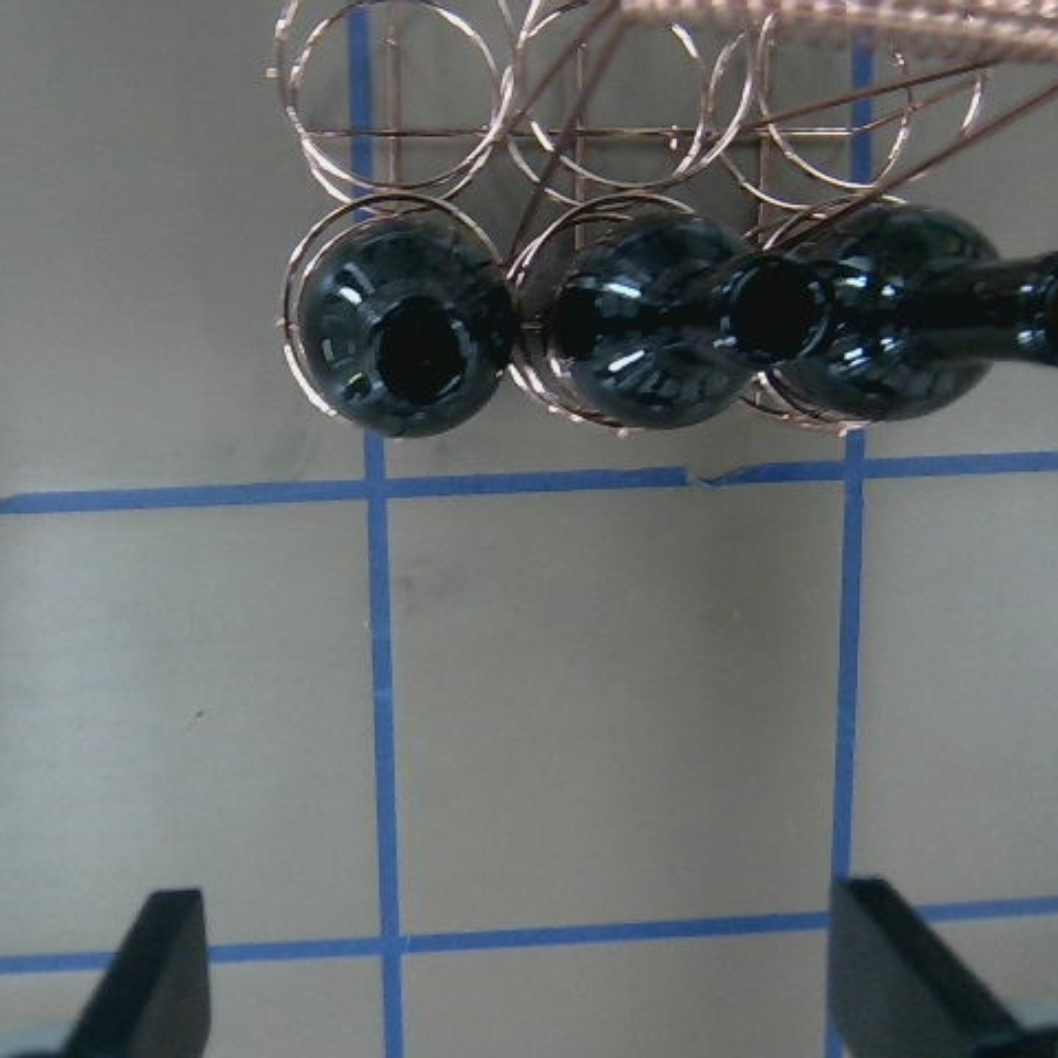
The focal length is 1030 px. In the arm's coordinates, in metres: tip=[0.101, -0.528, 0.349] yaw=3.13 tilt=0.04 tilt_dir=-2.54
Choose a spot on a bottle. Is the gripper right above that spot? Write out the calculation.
Bottle: at (931, 307)
Where the gripper would land: (435, 585)
Gap right in the picture ≈ 0.142 m
Gap up in the picture ≈ 0.108 m
Picture right, in the arm's axes = (cos(yaw), sin(yaw)) = (cos(3.13), sin(3.13)) = (-1.000, 0.012)
Picture up, in the arm's axes = (-sin(yaw), cos(yaw)) = (-0.012, -1.000)
Move = gap right × picture right + gap up × picture up = 0.142 × (-1.000, 0.012) + 0.108 × (-0.012, -1.000) = (-0.143, -0.106) m
Target = tip + move = (0.101, -0.528) + (-0.143, -0.106) = (-0.042, -0.634) m
Distance to move = √((-0.143)² + (-0.106)²) = 0.178 m
Lined up (within 0.02 m)? 0.178 ≥ 0.02, so no
